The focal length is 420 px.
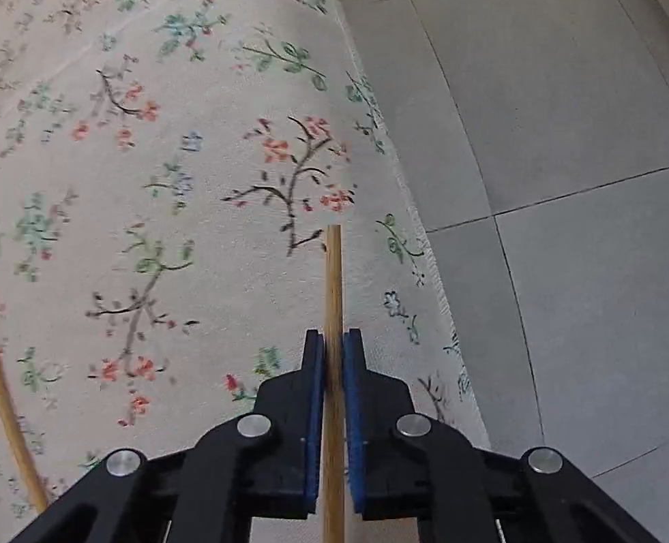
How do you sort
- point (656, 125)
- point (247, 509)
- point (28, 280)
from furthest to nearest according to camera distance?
point (656, 125) > point (28, 280) > point (247, 509)

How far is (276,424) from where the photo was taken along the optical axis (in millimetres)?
82

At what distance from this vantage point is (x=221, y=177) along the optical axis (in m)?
0.156

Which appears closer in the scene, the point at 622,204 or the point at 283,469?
the point at 283,469

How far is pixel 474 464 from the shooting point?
68 millimetres

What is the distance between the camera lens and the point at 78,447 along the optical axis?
157mm

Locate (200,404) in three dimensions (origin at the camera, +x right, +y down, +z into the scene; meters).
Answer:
(-0.050, 0.051, 0.148)

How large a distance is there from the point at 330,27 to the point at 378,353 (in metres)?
0.160

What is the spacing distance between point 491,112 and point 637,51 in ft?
0.798

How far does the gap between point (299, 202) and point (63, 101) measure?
15.5 centimetres

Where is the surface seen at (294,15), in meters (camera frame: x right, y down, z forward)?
(-0.019, -0.121, 0.173)

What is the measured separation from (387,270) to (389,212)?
29 millimetres

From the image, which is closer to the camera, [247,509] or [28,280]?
[247,509]

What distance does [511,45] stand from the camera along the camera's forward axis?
0.403 metres

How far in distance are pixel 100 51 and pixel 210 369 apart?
180 mm

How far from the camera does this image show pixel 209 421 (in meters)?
0.147

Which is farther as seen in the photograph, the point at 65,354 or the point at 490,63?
the point at 490,63

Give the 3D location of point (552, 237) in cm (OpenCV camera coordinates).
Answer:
(21.6, -3.1, 37.7)

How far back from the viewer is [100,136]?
172 millimetres

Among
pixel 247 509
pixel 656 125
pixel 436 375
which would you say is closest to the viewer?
pixel 247 509

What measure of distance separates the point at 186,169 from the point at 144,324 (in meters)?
0.065

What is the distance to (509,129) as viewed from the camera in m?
0.396

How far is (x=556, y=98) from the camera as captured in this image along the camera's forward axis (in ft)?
1.275
